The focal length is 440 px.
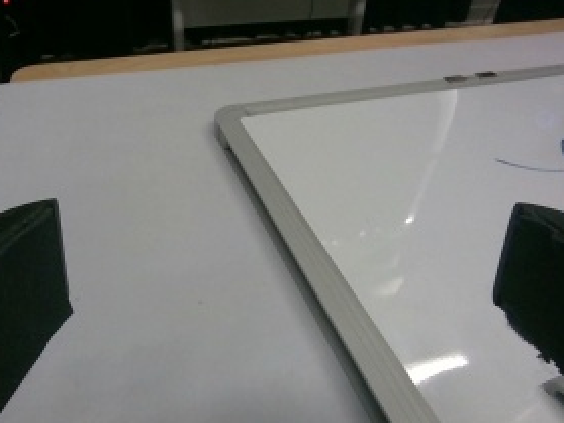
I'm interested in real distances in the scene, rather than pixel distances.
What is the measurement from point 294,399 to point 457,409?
0.06 metres

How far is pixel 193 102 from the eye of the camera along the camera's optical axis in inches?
13.95

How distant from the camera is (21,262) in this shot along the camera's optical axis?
2.73 inches

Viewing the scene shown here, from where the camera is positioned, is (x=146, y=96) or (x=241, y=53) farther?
(x=241, y=53)

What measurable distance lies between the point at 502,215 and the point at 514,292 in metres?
0.18

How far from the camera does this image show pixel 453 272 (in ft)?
0.72

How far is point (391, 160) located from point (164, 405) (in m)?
0.20

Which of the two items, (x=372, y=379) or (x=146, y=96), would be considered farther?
(x=146, y=96)

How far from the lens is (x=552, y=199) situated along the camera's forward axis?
270mm

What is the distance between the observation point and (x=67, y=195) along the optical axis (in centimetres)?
25.3

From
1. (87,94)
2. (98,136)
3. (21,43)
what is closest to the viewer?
(98,136)

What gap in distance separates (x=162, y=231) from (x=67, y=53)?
1.96 metres

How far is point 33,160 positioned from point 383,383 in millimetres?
251

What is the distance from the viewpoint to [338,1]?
6.043ft

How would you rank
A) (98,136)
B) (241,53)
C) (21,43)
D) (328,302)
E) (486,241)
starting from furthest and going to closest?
(21,43) > (241,53) > (98,136) > (486,241) > (328,302)

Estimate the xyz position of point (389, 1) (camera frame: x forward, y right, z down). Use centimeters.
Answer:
(212.1, 50.6, -100.4)

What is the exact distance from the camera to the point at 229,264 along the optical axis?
22.1 centimetres

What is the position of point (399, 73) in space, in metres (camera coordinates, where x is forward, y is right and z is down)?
(0.417, 0.108, -0.128)

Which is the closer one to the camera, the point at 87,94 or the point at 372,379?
the point at 372,379

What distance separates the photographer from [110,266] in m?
0.21

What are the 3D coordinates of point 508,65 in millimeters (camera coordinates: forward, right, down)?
(448, 220, -143)

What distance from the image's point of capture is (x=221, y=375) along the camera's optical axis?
17.4cm
